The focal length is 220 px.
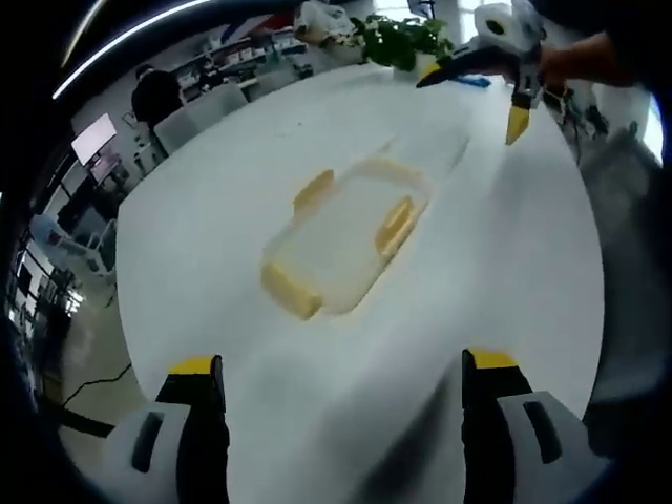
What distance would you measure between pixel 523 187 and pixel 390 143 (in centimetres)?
21.2

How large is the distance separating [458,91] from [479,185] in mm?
534

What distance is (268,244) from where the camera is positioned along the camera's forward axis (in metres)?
0.228

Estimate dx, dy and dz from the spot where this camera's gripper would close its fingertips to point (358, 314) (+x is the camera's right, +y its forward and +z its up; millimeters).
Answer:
(15, 44, 1)

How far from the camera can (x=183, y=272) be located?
0.230 meters

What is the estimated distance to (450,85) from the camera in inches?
21.79

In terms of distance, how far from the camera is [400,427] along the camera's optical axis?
111 millimetres

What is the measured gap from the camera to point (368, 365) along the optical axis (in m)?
0.143

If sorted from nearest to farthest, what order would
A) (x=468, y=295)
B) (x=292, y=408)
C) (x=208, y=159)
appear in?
(x=292, y=408)
(x=468, y=295)
(x=208, y=159)

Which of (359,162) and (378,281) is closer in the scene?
(378,281)

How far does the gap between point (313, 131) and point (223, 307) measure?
1.159 ft

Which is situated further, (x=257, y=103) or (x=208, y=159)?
(x=257, y=103)

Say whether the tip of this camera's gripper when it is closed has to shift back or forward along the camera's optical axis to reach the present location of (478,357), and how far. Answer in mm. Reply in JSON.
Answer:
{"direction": "back", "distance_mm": 35}

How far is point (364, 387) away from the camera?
0.134 metres

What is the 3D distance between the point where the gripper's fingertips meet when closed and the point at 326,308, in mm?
53

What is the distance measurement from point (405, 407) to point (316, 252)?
0.505 feet

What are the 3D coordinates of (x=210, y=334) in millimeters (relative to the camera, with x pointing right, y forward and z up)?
(-126, 175, -80)

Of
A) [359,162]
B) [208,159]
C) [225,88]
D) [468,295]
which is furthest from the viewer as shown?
[225,88]

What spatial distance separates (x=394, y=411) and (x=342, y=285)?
109 mm

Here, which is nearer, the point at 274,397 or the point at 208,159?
the point at 274,397

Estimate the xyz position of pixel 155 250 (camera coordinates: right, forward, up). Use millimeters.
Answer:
(-310, 273, 1)

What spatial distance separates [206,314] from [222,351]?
0.153 ft

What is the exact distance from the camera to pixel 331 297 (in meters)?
0.180

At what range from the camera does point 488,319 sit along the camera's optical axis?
14.3 centimetres

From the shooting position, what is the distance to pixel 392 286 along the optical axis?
177 millimetres

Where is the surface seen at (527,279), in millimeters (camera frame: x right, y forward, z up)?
(171, 151, -27)

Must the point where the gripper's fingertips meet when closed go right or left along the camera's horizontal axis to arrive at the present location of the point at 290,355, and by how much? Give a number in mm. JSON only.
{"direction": "left", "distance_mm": 38}
